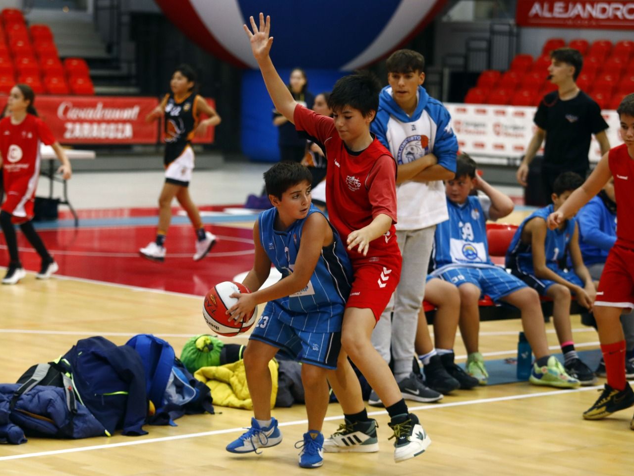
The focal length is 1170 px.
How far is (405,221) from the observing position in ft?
21.3

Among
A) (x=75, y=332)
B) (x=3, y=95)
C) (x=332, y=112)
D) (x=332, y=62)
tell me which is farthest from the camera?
(x=332, y=62)

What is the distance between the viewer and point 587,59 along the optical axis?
23632 millimetres

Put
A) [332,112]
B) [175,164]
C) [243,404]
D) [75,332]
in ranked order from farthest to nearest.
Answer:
[175,164], [75,332], [243,404], [332,112]

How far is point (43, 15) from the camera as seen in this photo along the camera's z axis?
82.0 feet

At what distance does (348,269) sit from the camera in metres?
5.36

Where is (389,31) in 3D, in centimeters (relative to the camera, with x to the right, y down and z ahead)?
(149, -427, 2419)

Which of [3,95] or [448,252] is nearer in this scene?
[448,252]

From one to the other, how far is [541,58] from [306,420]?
1912 cm

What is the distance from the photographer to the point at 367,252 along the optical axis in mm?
5162

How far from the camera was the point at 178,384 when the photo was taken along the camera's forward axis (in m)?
6.21

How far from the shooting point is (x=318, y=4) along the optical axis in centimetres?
2319

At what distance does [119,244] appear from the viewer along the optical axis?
13160 millimetres

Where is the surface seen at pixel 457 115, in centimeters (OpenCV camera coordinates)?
(271, -235, 2261)

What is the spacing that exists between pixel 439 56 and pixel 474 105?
531 cm

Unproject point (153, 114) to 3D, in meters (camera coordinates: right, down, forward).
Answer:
(-1.72, -1.30, 12.30)

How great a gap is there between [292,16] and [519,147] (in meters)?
5.20

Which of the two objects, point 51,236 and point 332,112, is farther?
point 51,236

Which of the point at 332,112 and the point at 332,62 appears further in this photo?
the point at 332,62

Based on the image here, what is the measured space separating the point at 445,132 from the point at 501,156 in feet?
51.7

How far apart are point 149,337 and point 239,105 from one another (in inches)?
839

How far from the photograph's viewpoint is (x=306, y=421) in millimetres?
6192

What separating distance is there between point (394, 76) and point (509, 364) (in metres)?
2.53
